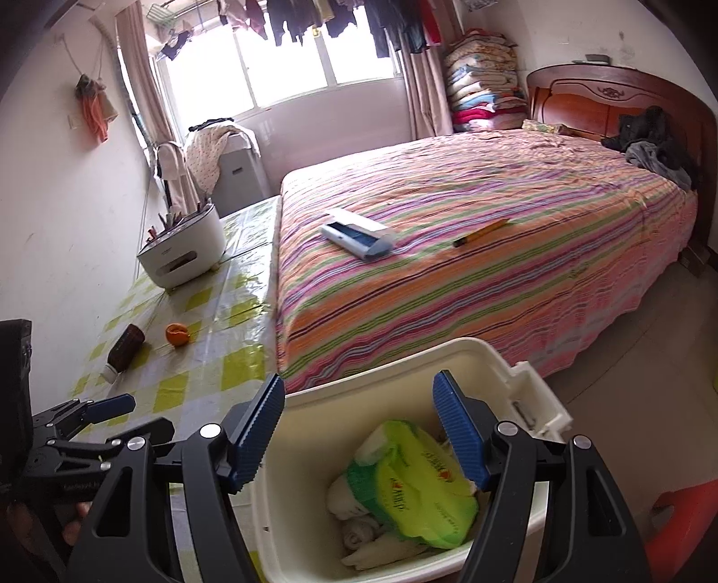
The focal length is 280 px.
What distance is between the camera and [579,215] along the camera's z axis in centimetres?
38.0

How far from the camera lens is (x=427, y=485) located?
18.9 cm

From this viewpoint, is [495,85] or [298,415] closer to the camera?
[298,415]

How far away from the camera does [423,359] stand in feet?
0.76

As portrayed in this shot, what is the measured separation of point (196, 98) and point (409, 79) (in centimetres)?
208.2

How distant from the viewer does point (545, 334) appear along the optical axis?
44.2 cm

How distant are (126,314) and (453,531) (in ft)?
2.59

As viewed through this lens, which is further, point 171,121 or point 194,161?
point 194,161

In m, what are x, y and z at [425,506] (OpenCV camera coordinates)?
(0.055, 0.166, 0.178)

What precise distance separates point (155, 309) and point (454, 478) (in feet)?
2.03

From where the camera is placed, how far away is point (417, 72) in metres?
1.92

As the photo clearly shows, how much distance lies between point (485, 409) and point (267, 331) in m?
0.30

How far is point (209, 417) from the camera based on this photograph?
0.23m

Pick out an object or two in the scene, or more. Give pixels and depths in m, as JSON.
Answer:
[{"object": "flat blue-white case", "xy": [356, 233], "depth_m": 0.418}, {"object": "white trash bin", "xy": [404, 389], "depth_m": 0.237}, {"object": "green wet-wipe pack", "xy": [417, 484], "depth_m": 0.192}, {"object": "striped bed", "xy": [471, 250], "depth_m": 0.355}]

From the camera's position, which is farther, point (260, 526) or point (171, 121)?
point (171, 121)

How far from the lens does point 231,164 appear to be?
1.78m

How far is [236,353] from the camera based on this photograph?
305mm

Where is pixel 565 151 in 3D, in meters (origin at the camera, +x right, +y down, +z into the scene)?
(0.908, -0.679, 0.817)
